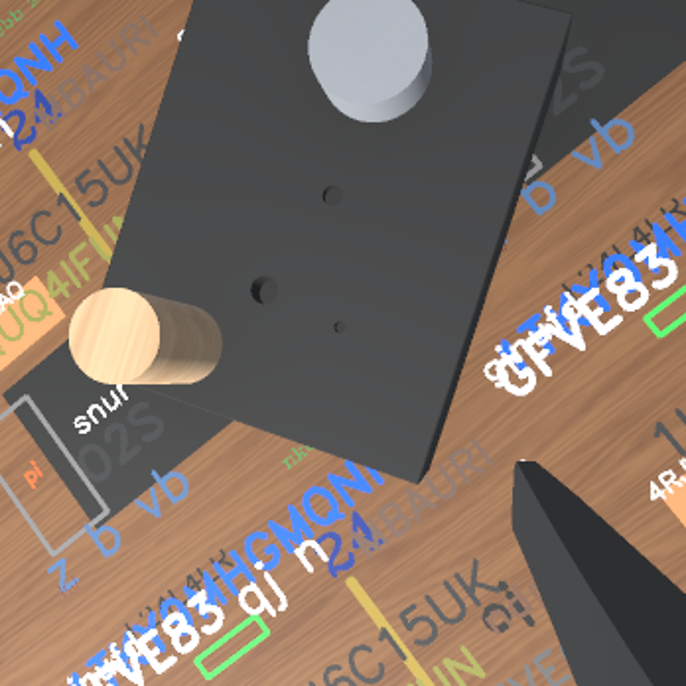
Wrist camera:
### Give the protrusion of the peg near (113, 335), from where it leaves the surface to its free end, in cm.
~5.9 centimeters

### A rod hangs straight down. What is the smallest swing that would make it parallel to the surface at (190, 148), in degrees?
~90 deg

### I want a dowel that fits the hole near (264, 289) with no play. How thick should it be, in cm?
~1.0 centimeters

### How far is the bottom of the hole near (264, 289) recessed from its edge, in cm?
~1.2 centimeters

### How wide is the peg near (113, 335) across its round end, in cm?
~2.7 centimeters

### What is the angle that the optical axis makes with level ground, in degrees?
~80 deg

